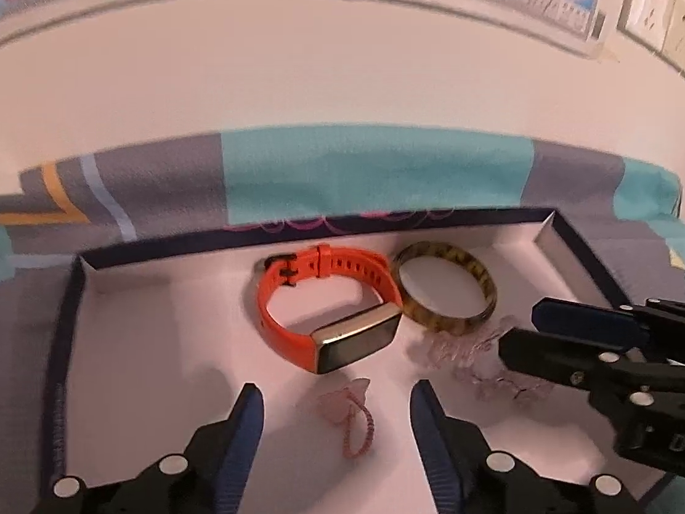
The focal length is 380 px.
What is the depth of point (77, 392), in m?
0.131
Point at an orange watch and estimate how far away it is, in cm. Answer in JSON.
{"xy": [340, 342], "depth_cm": 15.2}
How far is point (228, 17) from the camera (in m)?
0.169
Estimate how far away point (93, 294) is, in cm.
16.8
